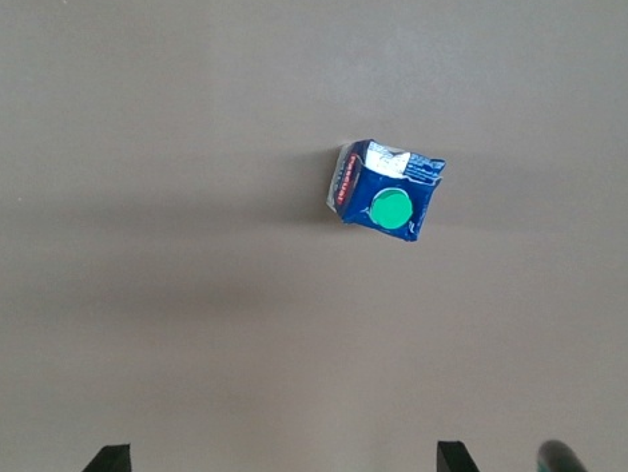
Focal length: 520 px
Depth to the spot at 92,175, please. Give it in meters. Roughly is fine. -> Roughly 0.60 m
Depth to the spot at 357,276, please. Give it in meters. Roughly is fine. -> Roughly 0.63 m
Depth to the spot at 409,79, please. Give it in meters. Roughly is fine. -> Roughly 0.59 m
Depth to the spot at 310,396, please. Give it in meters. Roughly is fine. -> Roughly 0.67 m
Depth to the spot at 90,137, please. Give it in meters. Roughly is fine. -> Roughly 0.59 m
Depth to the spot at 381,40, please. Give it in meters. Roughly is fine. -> Roughly 0.58 m
